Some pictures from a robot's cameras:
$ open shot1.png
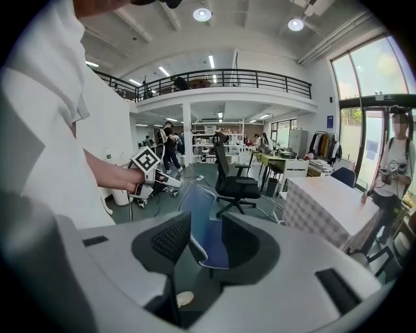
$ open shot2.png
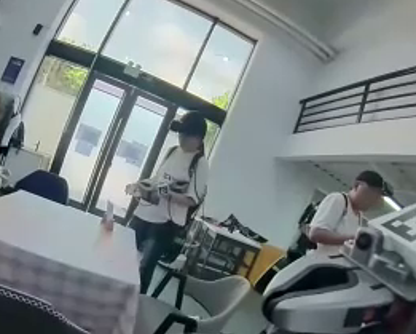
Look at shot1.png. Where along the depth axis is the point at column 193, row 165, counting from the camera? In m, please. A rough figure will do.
3.8 metres
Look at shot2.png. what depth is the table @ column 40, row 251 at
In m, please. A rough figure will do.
0.6 metres
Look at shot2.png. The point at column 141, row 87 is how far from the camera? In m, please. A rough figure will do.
4.3 metres
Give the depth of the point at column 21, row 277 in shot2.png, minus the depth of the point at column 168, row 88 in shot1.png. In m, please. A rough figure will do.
-2.9 metres
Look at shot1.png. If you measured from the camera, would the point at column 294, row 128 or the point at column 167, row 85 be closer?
the point at column 167, row 85
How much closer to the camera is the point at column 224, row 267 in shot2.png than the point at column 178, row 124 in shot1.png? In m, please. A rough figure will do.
2.5 metres
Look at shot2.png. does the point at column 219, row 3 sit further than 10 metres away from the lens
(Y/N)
N
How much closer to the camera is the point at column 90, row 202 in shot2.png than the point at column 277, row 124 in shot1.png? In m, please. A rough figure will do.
1.2 metres
